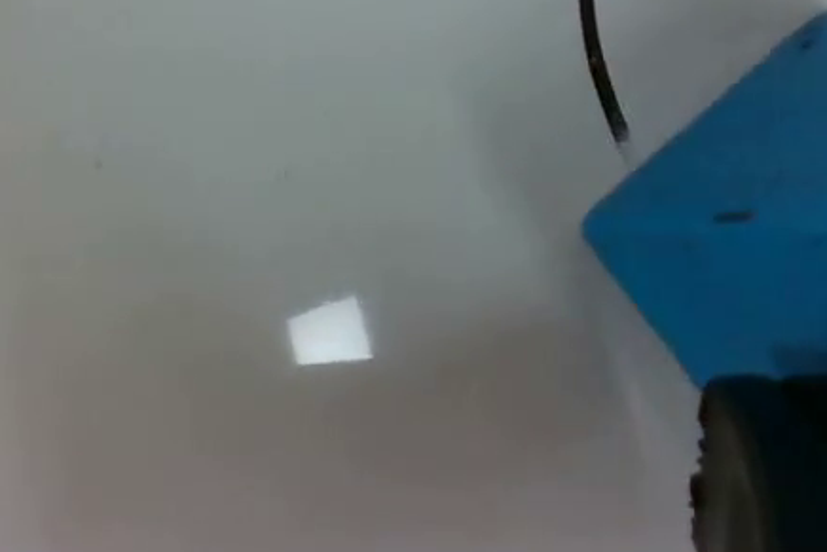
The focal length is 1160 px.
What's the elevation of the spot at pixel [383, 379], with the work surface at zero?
It's 0.0 cm up.
